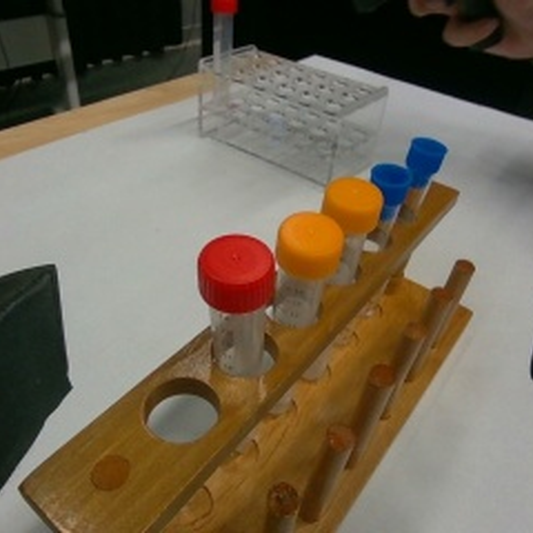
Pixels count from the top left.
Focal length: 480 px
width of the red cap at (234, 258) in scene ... 1.9 cm
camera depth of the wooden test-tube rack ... 12.5 cm
